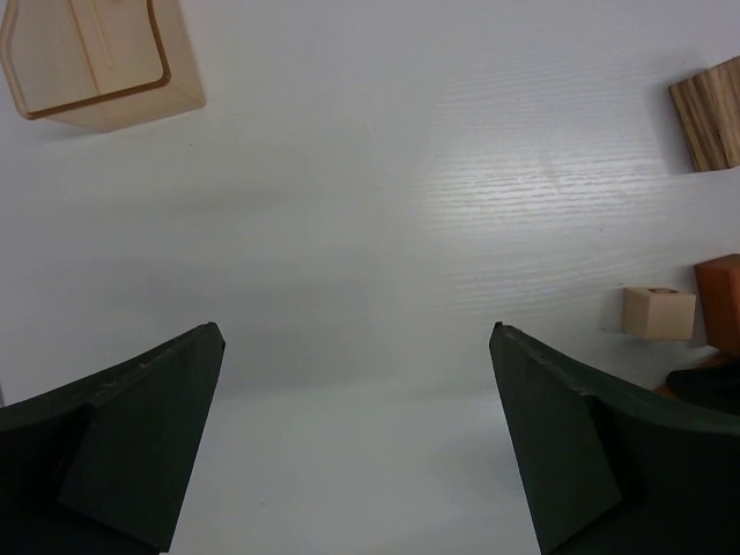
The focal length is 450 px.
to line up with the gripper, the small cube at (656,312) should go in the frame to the left.
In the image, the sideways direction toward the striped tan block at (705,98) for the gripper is right.
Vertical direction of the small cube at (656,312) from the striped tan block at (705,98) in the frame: down
